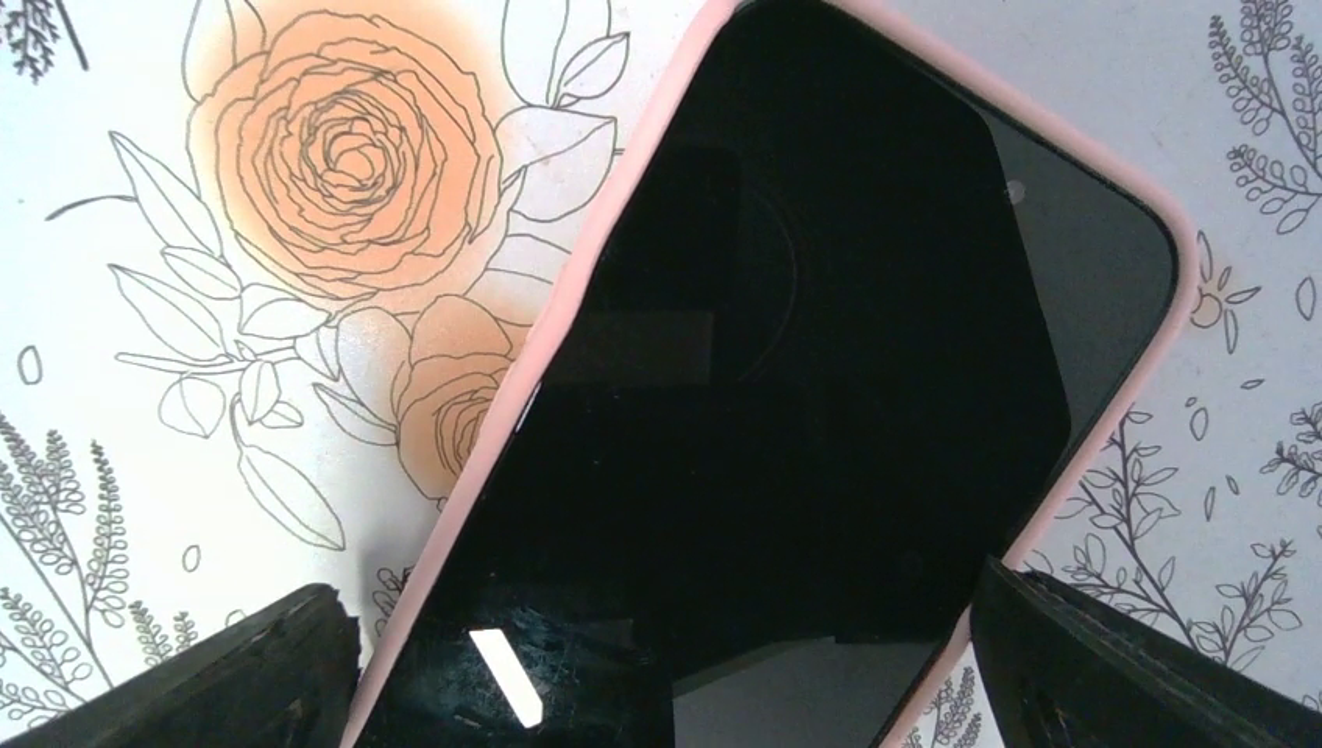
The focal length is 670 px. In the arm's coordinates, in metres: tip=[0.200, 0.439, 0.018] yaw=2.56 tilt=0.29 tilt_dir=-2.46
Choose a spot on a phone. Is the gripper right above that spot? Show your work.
Phone: at (866, 312)
Going straight down, the gripper lands at: (674, 598)
Offset right in the image ≈ 0.027 m
Offset up in the image ≈ 0.042 m
Image right, in the arm's axes = (cos(yaw), sin(yaw)) = (cos(2.56), sin(2.56)) = (-0.836, 0.549)
Image up, in the arm's axes = (-sin(yaw), cos(yaw)) = (-0.549, -0.836)
Move = offset right * image right + offset up * image up = 0.027 * (-0.836, 0.549) + 0.042 * (-0.549, -0.836) = (-0.046, -0.020) m
Target = tip + move = (0.200, 0.439) + (-0.046, -0.020) = (0.154, 0.419) m
Distance to move = sqrt((-0.046)^2 + (-0.020)^2) = 0.050 m
Lined up (within 0.02 m)? 0.050 >= 0.02, so no
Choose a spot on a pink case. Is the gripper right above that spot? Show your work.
Pink case: at (576, 273)
Going straight down, the gripper lands at: (674, 598)
Offset right in the image ≈ -0.013 m
Offset up in the image ≈ 0.049 m
Image right, in the arm's axes = (cos(yaw), sin(yaw)) = (cos(2.56), sin(2.56)) = (-0.836, 0.549)
Image up, in the arm's axes = (-sin(yaw), cos(yaw)) = (-0.549, -0.836)
Move = offset right * image right + offset up * image up = -0.013 * (-0.836, 0.549) + 0.049 * (-0.549, -0.836) = (-0.016, -0.048) m
Target = tip + move = (0.200, 0.439) + (-0.016, -0.048) = (0.184, 0.391) m
Distance to move = sqrt((-0.016)^2 + (-0.048)^2) = 0.051 m
Lined up (within 0.02 m)? 0.051 >= 0.02, so no
